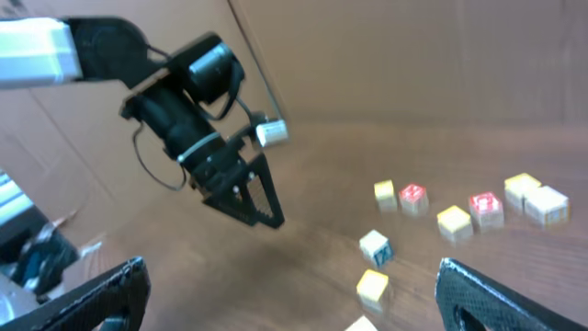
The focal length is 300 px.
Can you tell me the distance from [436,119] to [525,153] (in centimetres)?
20.3

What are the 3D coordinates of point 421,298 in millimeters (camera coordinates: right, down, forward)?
(152, 157, 347)

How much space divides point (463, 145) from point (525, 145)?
96 millimetres

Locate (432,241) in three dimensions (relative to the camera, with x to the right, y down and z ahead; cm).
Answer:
(19.5, 10.7, 41.0)

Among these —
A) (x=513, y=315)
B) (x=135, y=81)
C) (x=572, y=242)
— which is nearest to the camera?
(x=513, y=315)

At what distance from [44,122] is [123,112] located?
2.285ft

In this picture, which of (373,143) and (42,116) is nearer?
(373,143)

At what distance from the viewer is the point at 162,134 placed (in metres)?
0.323

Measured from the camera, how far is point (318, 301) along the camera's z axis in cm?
39.9

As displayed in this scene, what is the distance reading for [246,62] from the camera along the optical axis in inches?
42.32

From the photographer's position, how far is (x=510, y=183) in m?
0.399

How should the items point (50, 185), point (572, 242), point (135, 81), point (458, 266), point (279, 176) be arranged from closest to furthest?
point (458, 266) → point (135, 81) → point (572, 242) → point (279, 176) → point (50, 185)

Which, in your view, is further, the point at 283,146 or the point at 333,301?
the point at 283,146

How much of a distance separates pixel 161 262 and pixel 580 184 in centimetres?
72.7

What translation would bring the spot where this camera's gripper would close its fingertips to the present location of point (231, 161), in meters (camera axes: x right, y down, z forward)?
(-0.061, -0.038, 0.215)

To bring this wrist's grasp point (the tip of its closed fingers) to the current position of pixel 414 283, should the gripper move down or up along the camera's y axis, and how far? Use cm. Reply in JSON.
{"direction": "down", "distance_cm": 11.3}

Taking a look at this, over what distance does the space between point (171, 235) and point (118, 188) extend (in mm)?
357

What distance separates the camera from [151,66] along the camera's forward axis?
0.299 metres

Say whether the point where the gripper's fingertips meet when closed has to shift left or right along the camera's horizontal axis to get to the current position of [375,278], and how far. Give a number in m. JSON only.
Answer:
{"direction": "right", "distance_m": 0.101}

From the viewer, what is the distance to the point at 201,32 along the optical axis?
98.0 cm

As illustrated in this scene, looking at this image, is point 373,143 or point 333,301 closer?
point 333,301

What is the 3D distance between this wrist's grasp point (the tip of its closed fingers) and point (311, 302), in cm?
34.3

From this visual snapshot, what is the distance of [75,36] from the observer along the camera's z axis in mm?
269

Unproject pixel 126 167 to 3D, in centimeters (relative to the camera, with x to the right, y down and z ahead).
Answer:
(-52.3, 1.2, 94.0)

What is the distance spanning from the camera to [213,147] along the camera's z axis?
1.064ft

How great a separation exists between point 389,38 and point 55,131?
3.001 ft

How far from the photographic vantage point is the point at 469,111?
598 mm
